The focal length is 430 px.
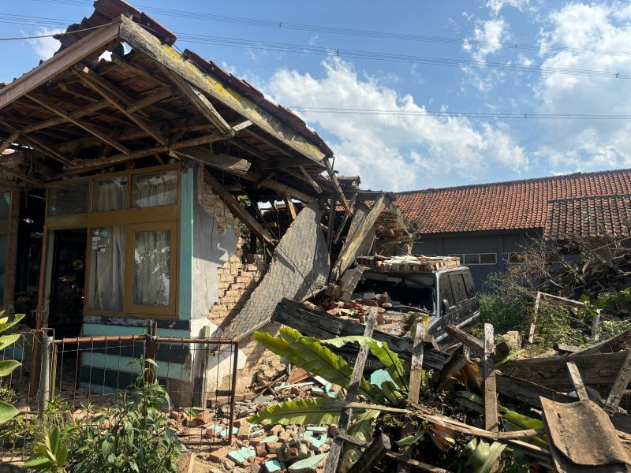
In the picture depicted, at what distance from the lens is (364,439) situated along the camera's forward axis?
3.11m

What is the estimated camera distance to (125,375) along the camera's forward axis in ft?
22.0

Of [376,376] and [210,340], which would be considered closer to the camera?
[376,376]

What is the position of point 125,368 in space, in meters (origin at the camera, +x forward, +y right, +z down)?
(6.70, -2.99, 2.07)

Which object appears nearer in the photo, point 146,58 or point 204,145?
point 146,58

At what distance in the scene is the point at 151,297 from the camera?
6.71 meters

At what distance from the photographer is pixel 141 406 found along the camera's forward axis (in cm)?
355

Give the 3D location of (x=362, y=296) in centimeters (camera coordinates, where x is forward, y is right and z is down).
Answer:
(798, 88, 111)

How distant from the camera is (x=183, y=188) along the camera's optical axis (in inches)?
256

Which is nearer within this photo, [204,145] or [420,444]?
[420,444]

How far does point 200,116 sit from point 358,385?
170 inches

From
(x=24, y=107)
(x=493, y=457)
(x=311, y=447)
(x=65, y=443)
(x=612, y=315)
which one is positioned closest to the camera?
(x=493, y=457)

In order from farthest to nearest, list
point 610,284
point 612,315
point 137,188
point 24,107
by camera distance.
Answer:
point 610,284 → point 612,315 → point 137,188 → point 24,107

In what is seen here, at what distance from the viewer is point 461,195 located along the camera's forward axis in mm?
23766

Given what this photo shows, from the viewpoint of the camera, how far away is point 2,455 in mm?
4199

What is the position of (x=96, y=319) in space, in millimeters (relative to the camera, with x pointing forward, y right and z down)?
(7160, -3669, 1395)

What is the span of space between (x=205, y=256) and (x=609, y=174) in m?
22.2

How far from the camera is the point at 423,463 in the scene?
113 inches

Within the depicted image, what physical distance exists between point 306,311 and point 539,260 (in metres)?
11.0

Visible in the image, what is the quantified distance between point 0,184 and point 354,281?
744 centimetres

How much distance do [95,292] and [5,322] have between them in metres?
3.62

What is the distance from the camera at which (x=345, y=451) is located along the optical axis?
2949 mm

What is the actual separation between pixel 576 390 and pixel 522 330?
330 inches
